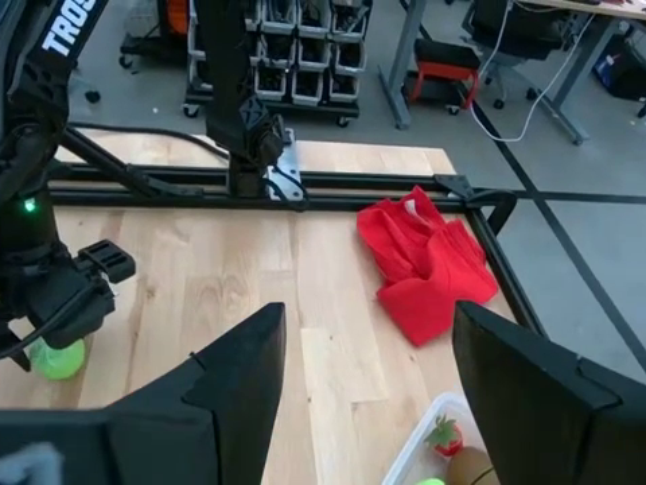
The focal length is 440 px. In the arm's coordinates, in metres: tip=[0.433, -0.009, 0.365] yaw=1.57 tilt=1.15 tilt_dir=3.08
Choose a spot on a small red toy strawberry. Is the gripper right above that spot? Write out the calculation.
Small red toy strawberry: pixel (446, 437)
Going straight down, the gripper lands: below the image
Error right in the image ≈ 0.160 m
Error up in the image ≈ 0.113 m
Image right, in the arm's axes = (cos(yaw), sin(yaw)) = (cos(1.57), sin(1.57)) = (0.001, 1.000)
Image up, in the arm's axes = (-sin(yaw), cos(yaw)) = (-1.000, 0.001)
Move = error right × image right + error up × image up = 0.160 × (0.001, 1.000) + 0.113 × (-1.000, 0.001) = (-0.113, 0.160) m
Goal = tip + move = (0.433, -0.009) + (-0.113, 0.160) = (0.320, 0.151) m
Distance to move = √((-0.113)² + 0.160²) = 0.196 m
Lined up (within 0.02 m)? 0.196 ≥ 0.02, so no
